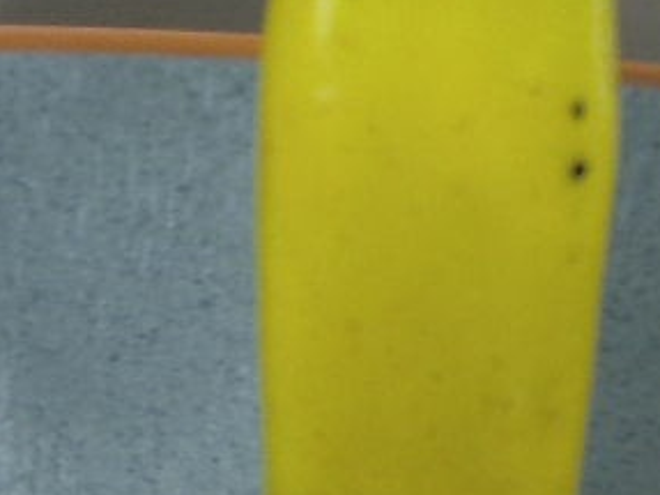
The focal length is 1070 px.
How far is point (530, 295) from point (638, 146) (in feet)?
0.250

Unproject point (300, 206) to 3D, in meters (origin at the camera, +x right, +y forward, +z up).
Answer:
(-0.003, 0.115, 0.004)

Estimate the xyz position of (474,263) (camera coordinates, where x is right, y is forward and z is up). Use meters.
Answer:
(0.015, 0.114, -0.002)

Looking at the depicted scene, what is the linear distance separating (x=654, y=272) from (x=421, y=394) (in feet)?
0.278

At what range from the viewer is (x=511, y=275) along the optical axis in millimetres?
116

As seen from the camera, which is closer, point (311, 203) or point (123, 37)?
point (311, 203)

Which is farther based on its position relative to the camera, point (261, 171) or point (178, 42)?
point (178, 42)

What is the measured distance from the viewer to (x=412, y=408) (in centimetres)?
11.9

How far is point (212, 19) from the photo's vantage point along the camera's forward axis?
0.738 ft

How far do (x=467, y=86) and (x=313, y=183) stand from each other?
0.76 inches

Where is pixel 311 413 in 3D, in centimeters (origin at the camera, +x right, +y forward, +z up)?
(-0.2, 12.0, -1.8)

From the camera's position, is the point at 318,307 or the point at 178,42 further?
the point at 178,42

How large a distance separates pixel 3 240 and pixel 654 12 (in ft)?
0.481

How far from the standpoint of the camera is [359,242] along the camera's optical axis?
4.45 inches

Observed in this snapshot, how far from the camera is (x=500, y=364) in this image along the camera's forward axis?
4.71 inches

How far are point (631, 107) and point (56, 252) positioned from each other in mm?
99

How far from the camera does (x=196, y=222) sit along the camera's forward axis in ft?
0.579

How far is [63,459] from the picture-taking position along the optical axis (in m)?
0.182

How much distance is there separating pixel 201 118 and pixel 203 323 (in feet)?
0.112

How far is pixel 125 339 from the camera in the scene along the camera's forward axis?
0.179 meters

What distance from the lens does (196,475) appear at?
184mm
